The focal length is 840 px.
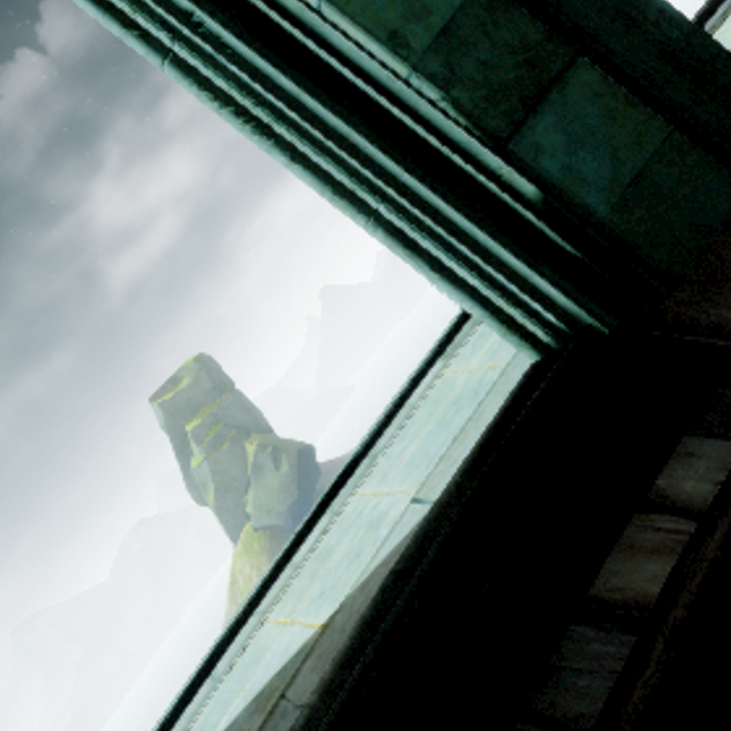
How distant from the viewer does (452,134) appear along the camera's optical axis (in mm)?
2823

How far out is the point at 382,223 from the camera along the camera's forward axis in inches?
124

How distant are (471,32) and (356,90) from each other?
544mm

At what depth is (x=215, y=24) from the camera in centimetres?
302

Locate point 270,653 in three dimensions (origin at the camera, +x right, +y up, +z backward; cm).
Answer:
(-48, -147, -458)

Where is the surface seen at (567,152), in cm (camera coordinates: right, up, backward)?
(68, 71, -268)

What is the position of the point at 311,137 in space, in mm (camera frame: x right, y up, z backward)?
(-196, 874, -3098)

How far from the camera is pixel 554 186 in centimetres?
272

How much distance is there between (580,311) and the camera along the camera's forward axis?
3097 mm

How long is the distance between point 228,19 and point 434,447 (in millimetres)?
2324

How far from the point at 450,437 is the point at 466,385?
2.26 feet

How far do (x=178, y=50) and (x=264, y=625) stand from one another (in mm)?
3631

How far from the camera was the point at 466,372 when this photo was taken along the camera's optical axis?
16.7ft

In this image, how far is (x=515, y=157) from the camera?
272 centimetres

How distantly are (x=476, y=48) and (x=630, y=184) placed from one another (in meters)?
0.68

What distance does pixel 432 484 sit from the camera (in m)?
3.80

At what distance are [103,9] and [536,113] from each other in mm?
1707

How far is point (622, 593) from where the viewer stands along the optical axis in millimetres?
2836
